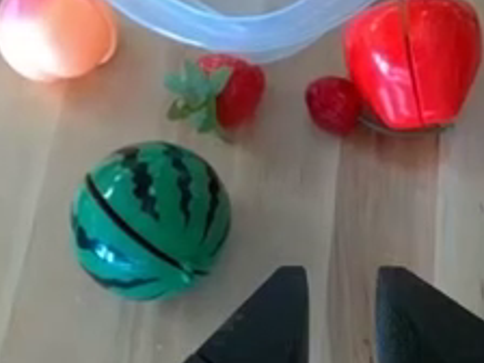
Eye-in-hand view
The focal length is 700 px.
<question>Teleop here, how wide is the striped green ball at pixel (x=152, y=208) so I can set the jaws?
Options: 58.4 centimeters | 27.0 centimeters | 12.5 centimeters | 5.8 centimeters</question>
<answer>5.8 centimeters</answer>
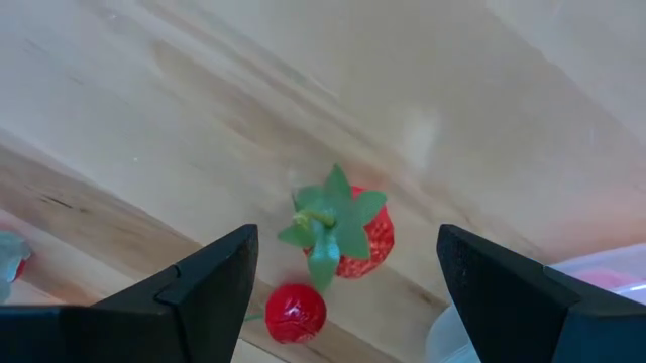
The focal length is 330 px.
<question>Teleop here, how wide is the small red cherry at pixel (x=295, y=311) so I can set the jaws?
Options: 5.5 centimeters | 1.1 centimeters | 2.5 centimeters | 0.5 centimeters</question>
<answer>2.5 centimeters</answer>
